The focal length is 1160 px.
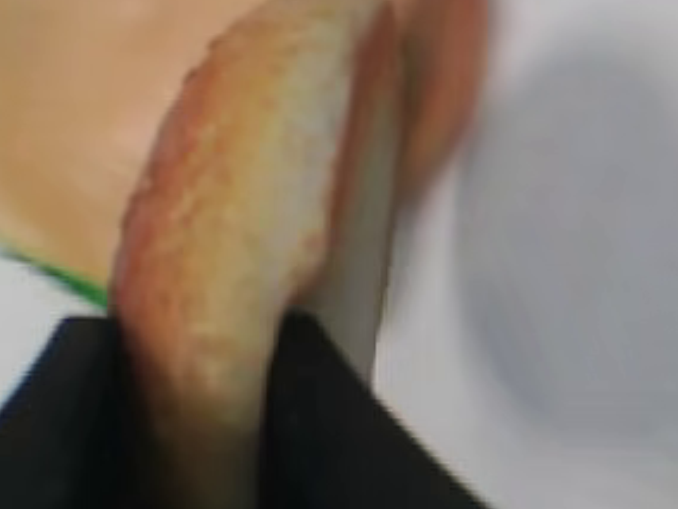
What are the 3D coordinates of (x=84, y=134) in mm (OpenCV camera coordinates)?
(-54, -25, 243)

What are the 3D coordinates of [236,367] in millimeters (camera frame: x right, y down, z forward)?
(-10, 11, 110)

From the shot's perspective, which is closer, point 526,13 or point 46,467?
point 46,467

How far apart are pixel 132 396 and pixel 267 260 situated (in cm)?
1.9

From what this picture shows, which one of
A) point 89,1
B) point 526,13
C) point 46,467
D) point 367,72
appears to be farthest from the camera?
point 526,13

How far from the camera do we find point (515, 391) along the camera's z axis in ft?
0.911

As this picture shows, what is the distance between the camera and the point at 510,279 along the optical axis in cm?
27.4

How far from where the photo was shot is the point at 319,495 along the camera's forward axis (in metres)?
0.086

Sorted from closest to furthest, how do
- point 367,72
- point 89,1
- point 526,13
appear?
point 367,72 < point 89,1 < point 526,13

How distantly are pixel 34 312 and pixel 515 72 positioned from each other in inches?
5.69

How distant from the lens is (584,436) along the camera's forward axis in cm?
27.5

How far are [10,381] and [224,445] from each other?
0.226 metres

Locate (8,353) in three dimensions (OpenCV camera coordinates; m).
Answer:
(-0.092, 0.028, 0.319)

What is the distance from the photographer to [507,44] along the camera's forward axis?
10.41 inches

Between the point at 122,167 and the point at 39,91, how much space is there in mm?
27

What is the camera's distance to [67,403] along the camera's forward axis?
0.096 m

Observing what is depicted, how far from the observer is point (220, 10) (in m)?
0.227

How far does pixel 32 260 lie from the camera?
258mm

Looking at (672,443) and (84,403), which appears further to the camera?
(672,443)

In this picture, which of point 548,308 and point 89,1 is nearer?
point 89,1

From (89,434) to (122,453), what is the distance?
2.0 centimetres

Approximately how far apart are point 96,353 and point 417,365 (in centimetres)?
18.3

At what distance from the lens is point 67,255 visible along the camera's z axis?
0.250 m
